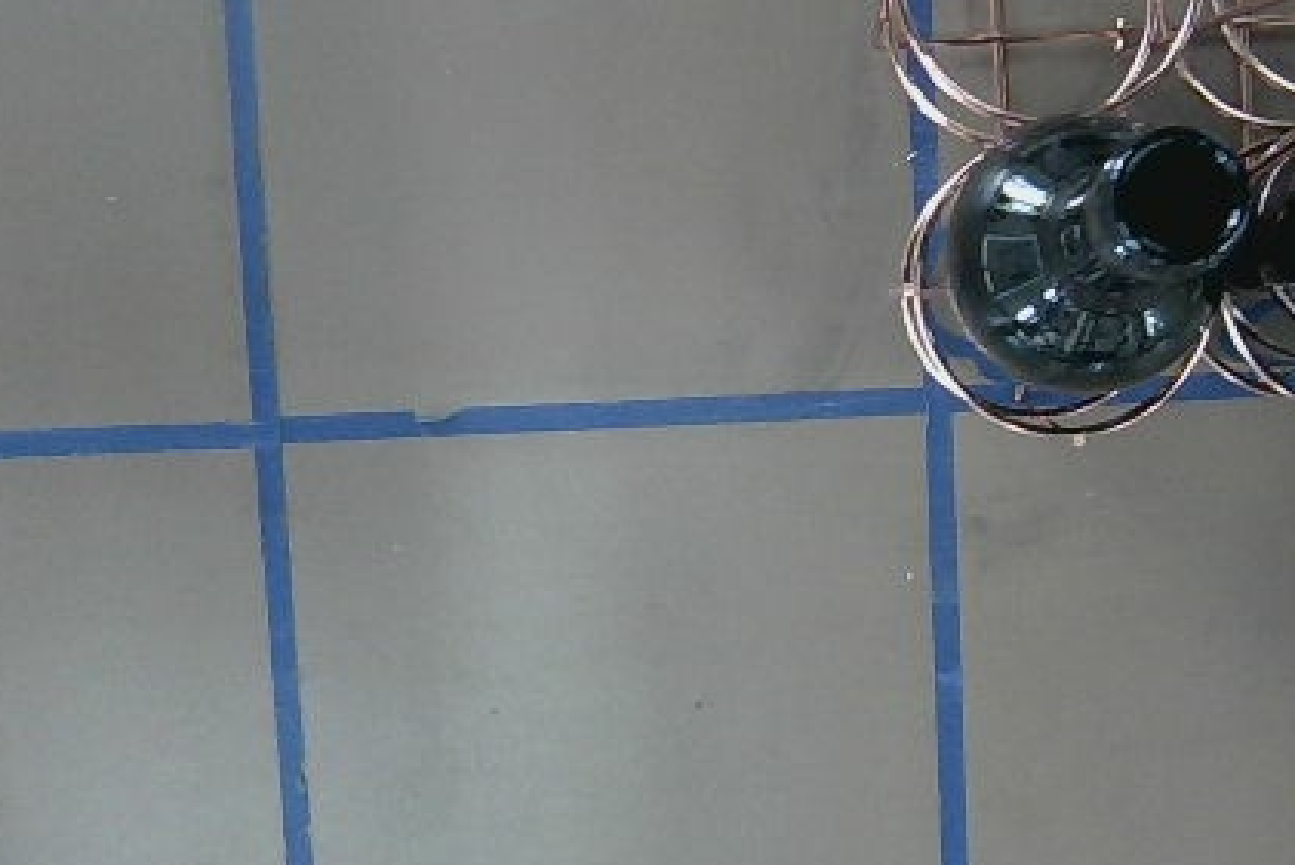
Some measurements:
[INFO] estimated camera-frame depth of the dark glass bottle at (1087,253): 32.0 centimetres
